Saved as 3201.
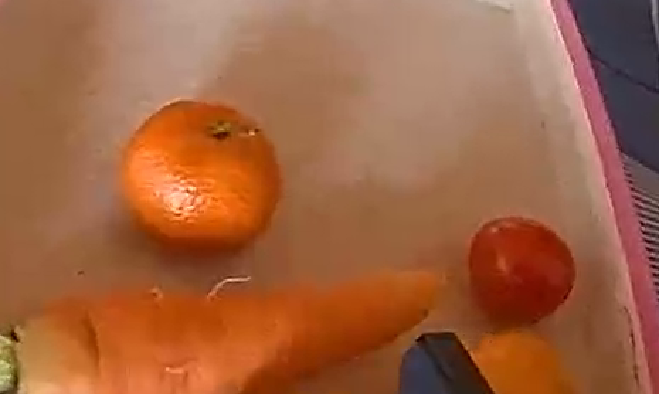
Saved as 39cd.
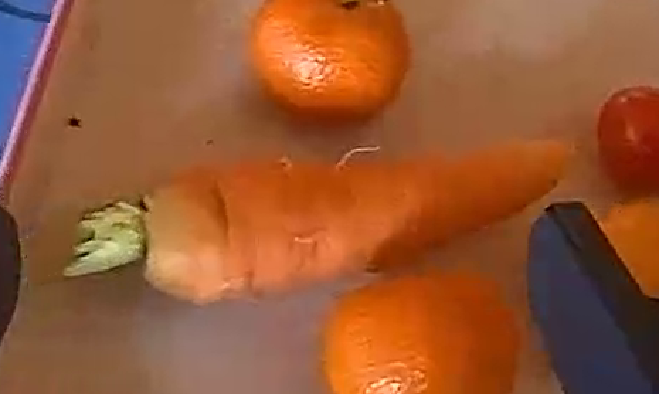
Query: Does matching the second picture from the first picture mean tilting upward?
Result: no
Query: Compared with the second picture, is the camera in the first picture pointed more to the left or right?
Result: right
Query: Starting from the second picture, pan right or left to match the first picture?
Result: right
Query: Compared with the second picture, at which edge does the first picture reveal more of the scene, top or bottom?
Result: top
